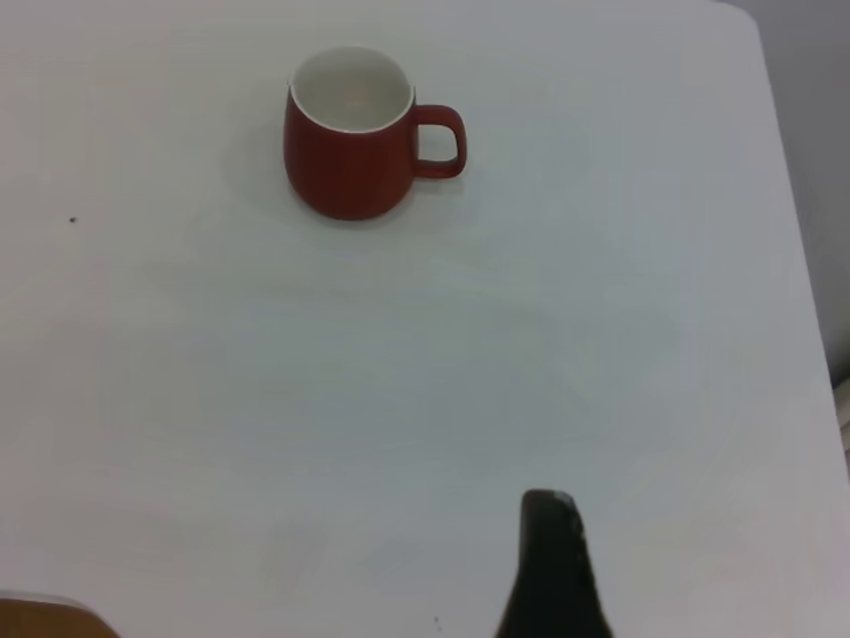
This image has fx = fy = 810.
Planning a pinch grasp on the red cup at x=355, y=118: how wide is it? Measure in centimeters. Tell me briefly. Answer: 10.3 centimeters
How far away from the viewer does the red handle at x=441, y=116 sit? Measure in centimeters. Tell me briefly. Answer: Its depth is about 55.4 centimeters.
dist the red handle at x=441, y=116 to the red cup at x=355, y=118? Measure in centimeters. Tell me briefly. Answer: About 6.6 centimeters apart.
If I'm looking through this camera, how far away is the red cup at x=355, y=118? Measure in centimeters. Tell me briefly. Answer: Looks like 58.0 centimeters.
